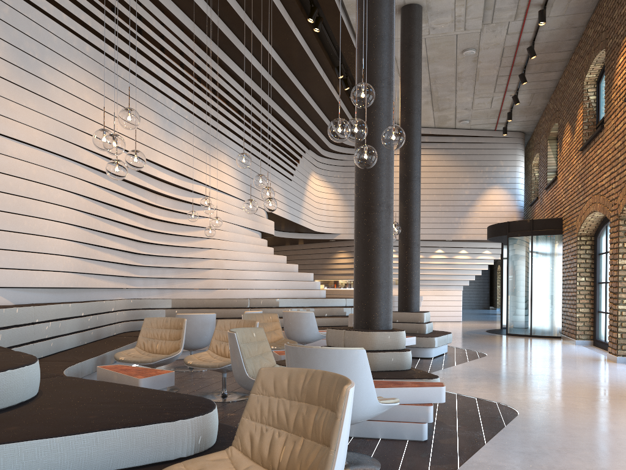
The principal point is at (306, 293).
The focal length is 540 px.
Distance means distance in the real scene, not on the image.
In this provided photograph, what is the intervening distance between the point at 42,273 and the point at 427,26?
8.22 m

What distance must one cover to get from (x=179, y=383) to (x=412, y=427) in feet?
10.5

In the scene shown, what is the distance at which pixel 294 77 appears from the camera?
1183cm

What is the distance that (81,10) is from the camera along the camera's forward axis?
20.2 ft

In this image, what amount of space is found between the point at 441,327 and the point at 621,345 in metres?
7.59

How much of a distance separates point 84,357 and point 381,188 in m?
3.42

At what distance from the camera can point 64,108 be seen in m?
5.91

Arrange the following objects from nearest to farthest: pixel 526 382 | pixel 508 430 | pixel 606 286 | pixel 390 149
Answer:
pixel 390 149 → pixel 508 430 → pixel 526 382 → pixel 606 286

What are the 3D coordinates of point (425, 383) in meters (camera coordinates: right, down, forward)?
(0.92, 0.70, 4.17)

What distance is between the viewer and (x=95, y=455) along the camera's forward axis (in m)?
2.01

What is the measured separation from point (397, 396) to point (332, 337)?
4.22 ft

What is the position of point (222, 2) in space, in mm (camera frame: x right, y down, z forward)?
(-1330, -4577, 8479)

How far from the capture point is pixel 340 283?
19037 millimetres

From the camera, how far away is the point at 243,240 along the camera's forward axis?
1067 centimetres

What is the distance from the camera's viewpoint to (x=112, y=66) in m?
6.72

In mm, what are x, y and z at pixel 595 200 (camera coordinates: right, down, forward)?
(5112, -1646, 9555)

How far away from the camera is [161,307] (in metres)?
9.28

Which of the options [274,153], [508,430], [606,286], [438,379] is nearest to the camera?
[508,430]

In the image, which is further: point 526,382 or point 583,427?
point 526,382

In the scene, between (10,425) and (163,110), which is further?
(163,110)

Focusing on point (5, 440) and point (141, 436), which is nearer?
point (5, 440)

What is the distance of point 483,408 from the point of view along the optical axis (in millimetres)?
4991

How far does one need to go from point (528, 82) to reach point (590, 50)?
316 cm
